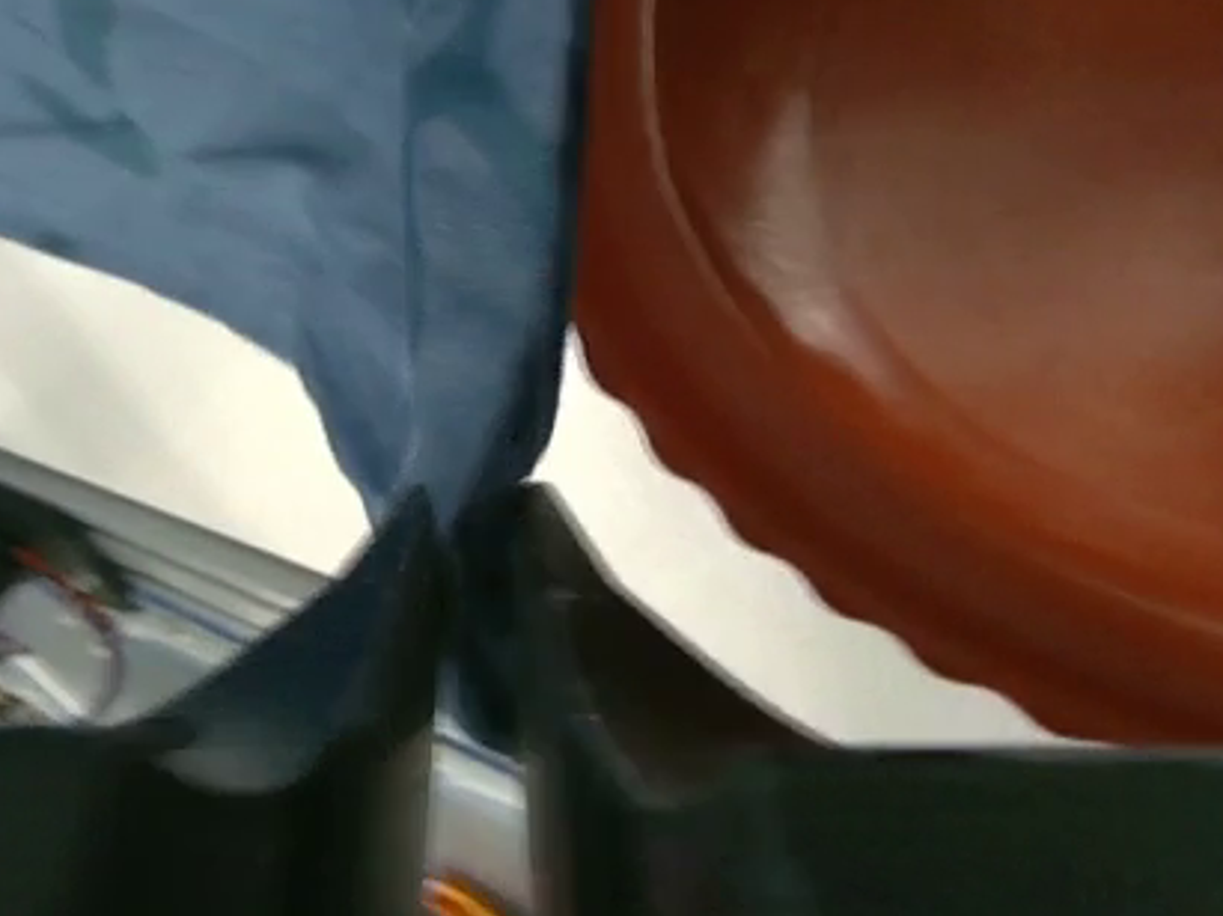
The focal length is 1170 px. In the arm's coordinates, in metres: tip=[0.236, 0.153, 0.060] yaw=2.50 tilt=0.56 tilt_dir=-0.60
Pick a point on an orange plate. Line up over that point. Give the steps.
Orange plate: at (1019, 257)
Going straight down, the gripper lands at: (605, 329)
Gap right in the picture ≈ 0.046 m
Gap up in the picture ≈ 0.029 m
Picture right, in the arm's axes = (cos(yaw), sin(yaw)) = (cos(2.50), sin(2.50)) = (-0.801, 0.598)
Picture up, in the arm's axes = (-sin(yaw), cos(yaw)) = (-0.598, -0.801)
Move = gap right × picture right + gap up × picture up = 0.046 × (-0.801, 0.598) + 0.029 × (-0.598, -0.801) = (-0.054, 0.004) m
Target = tip + move = (0.236, 0.153) + (-0.054, 0.004) = (0.182, 0.157) m
Distance to move = √((-0.054)² + 0.004²) = 0.054 m
Lined up before moving (within 0.02 m)? 0.054 ≥ 0.02, so no
